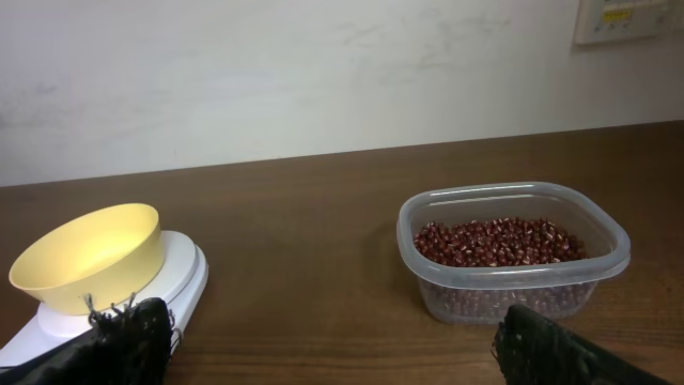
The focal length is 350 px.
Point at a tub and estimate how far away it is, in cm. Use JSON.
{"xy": [513, 194], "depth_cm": 32.2}
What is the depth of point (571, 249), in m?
0.284
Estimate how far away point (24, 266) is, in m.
0.298
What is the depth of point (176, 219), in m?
0.494
